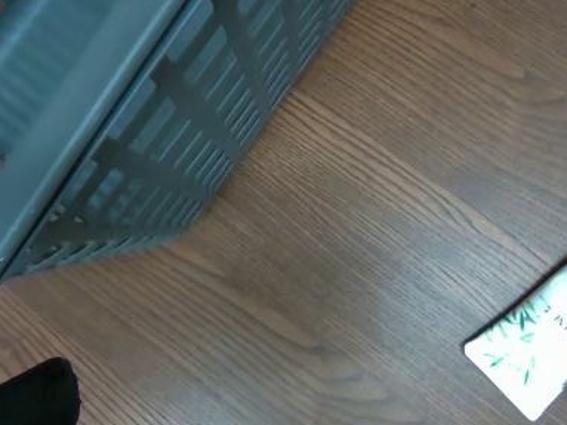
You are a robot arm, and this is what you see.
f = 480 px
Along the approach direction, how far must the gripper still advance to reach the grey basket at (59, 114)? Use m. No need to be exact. I'd say 0.07m.
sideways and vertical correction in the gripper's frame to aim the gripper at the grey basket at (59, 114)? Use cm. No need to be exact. You'd move 8cm left and 4cm up.
